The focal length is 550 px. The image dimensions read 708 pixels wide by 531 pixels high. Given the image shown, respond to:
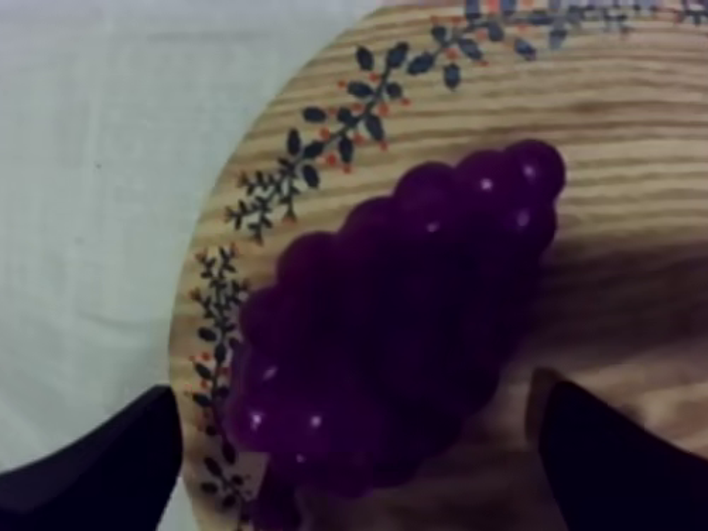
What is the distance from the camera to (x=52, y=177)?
0.244m

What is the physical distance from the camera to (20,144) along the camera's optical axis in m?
0.250

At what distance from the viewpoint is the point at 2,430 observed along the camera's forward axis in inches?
12.03

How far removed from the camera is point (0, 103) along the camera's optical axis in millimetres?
251

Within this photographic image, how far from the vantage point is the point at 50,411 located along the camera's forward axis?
0.281 meters

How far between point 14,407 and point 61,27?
0.233 metres

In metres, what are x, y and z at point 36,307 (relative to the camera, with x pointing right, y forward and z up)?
(-0.177, 0.267, -0.023)

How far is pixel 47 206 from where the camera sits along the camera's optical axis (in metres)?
0.249

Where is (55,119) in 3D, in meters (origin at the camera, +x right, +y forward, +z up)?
(-0.149, 0.238, 0.074)

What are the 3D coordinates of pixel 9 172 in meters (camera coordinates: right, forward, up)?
(-0.191, 0.256, 0.052)

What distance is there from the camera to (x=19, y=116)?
9.74 inches

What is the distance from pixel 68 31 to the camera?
8.93 inches

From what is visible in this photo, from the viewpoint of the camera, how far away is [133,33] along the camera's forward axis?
0.699ft

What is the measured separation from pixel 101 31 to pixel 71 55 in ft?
0.075
